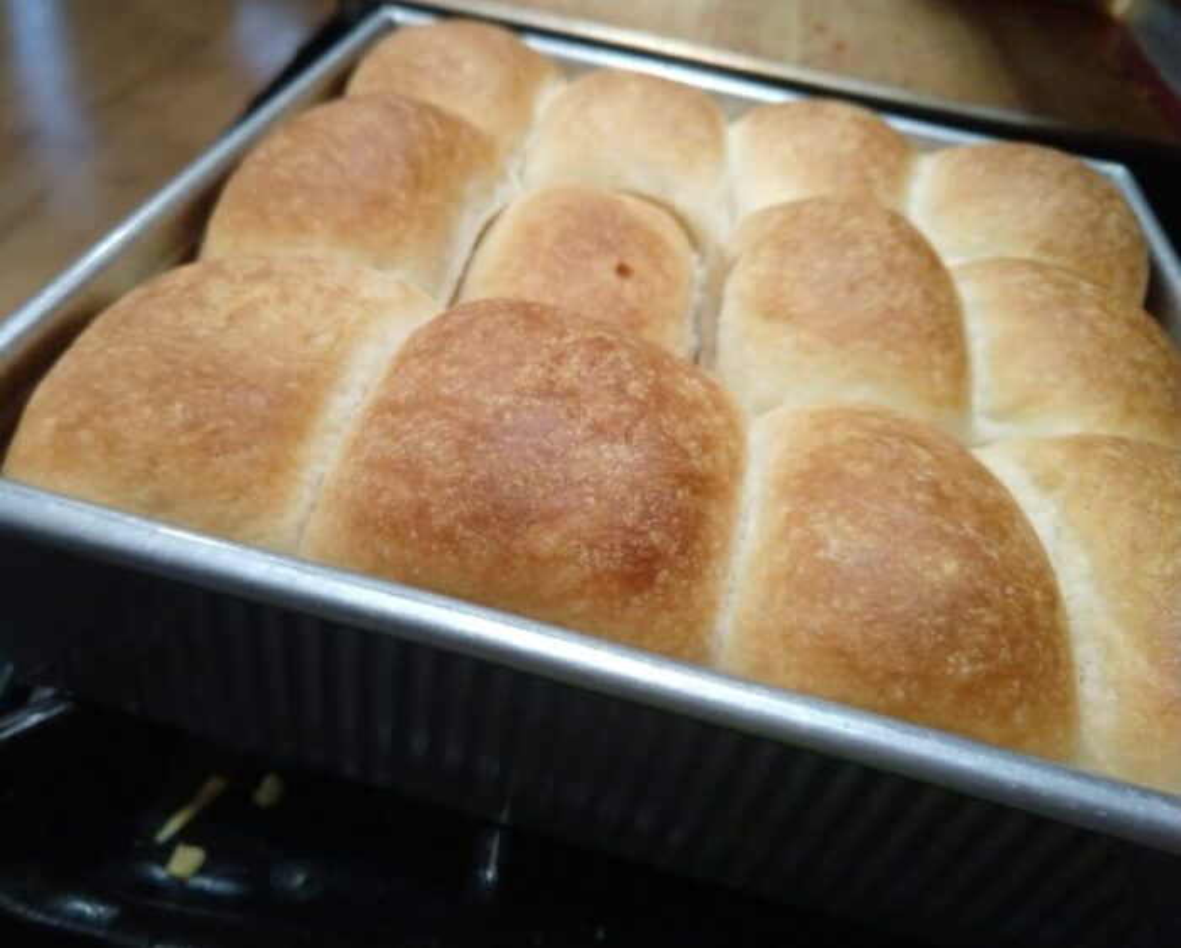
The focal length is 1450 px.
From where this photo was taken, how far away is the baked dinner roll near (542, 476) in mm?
227 millimetres
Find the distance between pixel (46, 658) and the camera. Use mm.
241 millimetres
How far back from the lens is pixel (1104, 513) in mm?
242 millimetres
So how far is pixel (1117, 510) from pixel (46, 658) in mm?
181 millimetres
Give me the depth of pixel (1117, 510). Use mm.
242 millimetres
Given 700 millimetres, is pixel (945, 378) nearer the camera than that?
Yes
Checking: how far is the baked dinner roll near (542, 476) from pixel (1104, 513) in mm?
95 millimetres
